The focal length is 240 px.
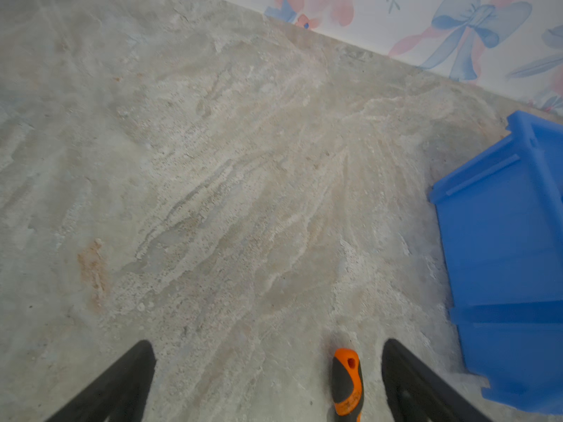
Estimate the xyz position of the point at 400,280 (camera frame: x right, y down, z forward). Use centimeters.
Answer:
(13.0, 7.2, 26.8)

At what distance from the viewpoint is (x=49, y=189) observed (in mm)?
203

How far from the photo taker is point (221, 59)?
31.8 cm

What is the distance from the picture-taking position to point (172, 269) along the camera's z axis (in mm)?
208

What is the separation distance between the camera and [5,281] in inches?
6.72

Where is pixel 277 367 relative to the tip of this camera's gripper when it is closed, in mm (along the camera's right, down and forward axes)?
(2, 74, 110)

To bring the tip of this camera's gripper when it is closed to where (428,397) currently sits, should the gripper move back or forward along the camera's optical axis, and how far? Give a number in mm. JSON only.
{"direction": "back", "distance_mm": 23}

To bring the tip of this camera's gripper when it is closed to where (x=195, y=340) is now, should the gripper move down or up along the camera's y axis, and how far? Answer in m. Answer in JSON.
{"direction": "down", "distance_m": 0.049}

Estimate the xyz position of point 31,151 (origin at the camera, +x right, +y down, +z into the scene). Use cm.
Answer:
(-23.6, -5.3, 21.1)

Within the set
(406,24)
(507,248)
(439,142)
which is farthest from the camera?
(406,24)

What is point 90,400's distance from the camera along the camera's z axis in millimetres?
60

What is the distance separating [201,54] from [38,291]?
0.300 meters

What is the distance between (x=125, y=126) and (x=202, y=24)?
7.57 inches

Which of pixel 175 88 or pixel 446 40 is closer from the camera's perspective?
pixel 175 88

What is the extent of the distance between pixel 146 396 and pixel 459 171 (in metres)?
0.347

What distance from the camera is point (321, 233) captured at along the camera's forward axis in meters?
0.263

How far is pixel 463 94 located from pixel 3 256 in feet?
2.138

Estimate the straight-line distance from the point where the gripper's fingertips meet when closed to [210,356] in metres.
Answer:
0.127

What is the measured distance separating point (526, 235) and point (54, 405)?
1.272 ft

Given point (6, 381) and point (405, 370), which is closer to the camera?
point (405, 370)

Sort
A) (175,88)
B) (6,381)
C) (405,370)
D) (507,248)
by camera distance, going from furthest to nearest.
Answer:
(175,88) > (507,248) > (6,381) > (405,370)

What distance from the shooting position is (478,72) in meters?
0.479

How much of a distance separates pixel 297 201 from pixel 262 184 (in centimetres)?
4.4

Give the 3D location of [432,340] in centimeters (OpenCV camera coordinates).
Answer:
(15.5, 12.6, 25.1)

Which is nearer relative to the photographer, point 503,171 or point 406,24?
point 503,171

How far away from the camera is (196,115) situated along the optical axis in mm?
275

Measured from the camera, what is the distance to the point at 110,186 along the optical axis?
21.9 centimetres
